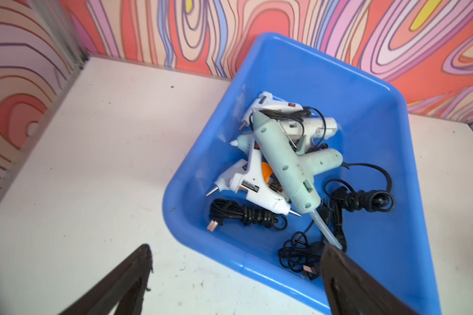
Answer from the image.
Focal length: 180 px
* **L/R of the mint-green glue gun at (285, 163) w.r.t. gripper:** right
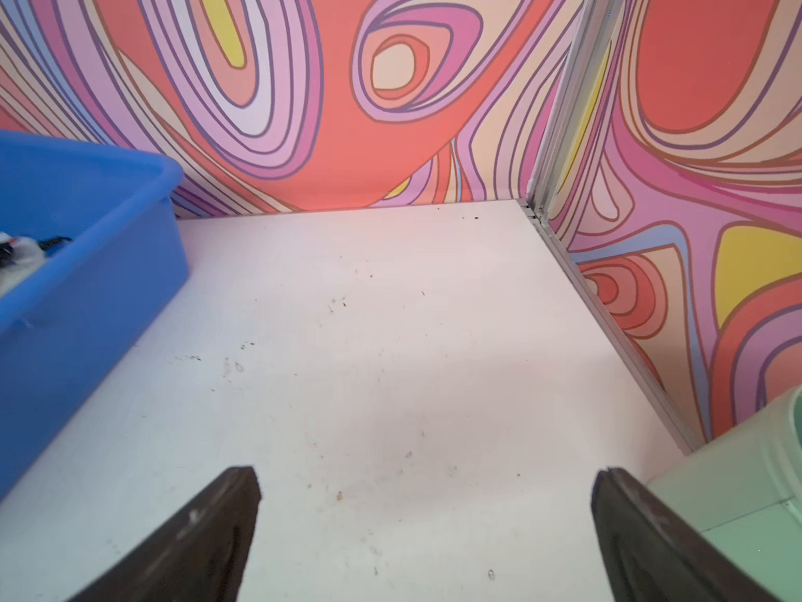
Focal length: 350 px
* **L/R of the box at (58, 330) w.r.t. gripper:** left
